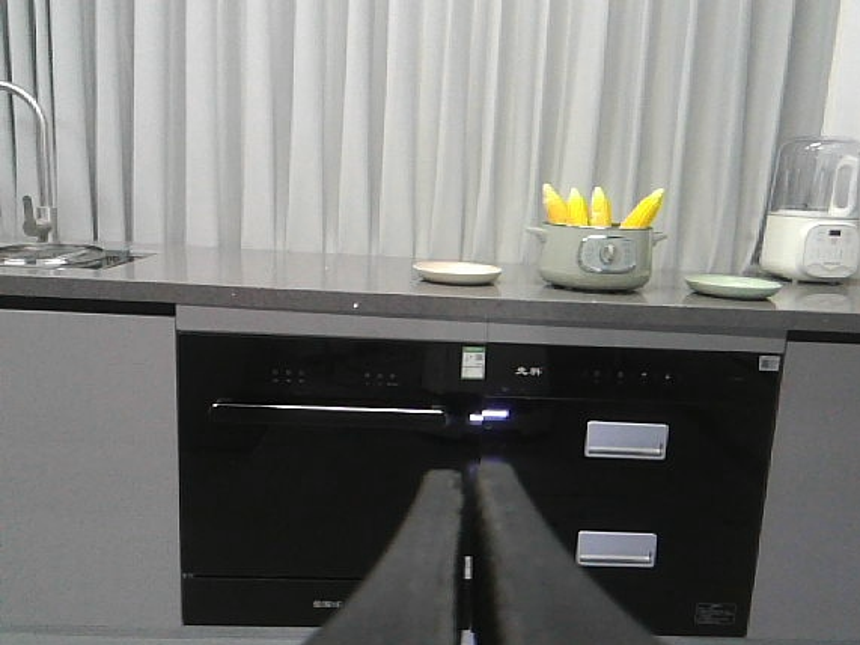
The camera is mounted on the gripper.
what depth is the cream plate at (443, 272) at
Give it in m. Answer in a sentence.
The distance from the camera to the cream plate at (443, 272) is 1.657 m.
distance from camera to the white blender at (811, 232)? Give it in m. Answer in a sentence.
The white blender at (811, 232) lies at roughly 1.831 m from the camera.
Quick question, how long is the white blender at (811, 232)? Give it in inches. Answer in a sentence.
Physically, the white blender at (811, 232) is about 13.9 in in length.
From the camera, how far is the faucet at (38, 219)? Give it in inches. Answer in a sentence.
Measured from the camera, the faucet at (38, 219) is 70.5 in away.
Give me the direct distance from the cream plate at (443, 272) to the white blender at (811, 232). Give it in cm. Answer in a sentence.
The actual distance between the cream plate at (443, 272) and the white blender at (811, 232) is close to 91.4 cm.
